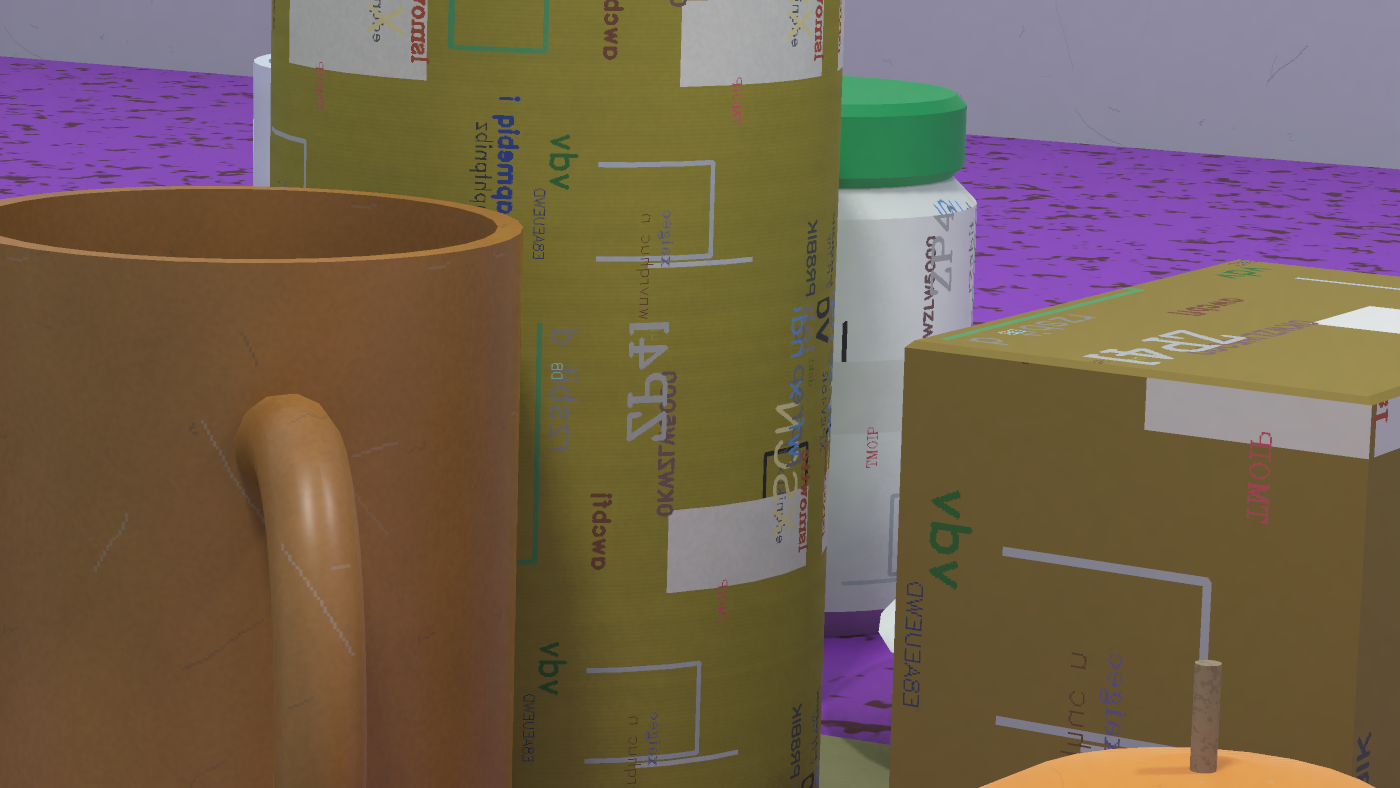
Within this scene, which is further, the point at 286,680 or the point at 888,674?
the point at 888,674

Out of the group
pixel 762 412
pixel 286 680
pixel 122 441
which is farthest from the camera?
pixel 762 412

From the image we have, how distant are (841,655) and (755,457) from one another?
0.211 metres

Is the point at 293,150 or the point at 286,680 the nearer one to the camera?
the point at 286,680

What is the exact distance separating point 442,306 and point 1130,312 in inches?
3.47

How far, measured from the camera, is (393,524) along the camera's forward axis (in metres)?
0.477

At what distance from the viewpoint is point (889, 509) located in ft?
2.486

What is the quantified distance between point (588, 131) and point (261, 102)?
33.9cm

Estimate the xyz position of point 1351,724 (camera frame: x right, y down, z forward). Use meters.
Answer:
(0.072, 0.036, 0.461)

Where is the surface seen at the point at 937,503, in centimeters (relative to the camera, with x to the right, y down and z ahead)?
(2.7, 1.3, 48.5)

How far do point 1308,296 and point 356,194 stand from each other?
0.120 metres

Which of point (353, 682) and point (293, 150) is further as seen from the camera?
point (293, 150)

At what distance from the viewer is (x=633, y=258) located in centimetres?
52.9

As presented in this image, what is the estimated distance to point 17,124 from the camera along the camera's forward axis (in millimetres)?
1534

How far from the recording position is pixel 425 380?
477mm

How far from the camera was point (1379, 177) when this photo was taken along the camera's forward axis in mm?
1487

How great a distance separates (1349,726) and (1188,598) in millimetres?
23

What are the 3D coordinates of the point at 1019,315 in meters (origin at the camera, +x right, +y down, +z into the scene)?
(0.038, -0.009, 0.506)

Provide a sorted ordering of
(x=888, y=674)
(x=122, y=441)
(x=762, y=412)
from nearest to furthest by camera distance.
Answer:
(x=122, y=441) → (x=762, y=412) → (x=888, y=674)

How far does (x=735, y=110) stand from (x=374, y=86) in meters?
0.046

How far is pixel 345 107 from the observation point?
1.751 feet

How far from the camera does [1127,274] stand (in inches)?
48.50

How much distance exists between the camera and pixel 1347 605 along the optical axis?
45.9 cm
